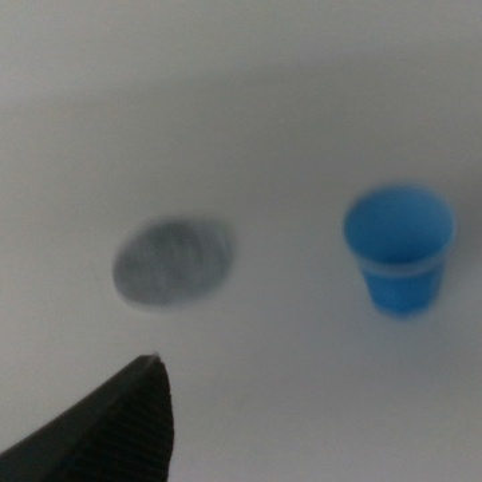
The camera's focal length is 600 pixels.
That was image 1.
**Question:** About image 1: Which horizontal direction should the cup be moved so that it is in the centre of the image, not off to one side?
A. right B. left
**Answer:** B

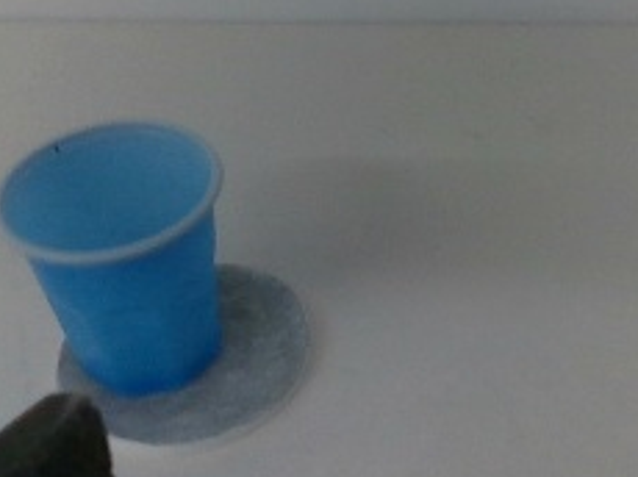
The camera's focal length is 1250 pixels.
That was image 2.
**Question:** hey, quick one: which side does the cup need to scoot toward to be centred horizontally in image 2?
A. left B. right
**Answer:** B

